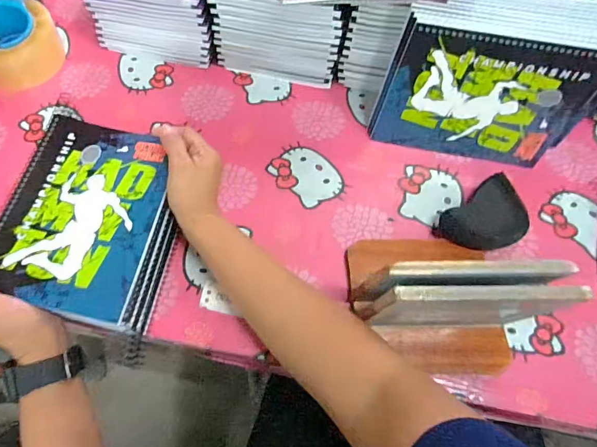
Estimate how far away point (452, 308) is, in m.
0.287
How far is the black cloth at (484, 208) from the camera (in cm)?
43.0
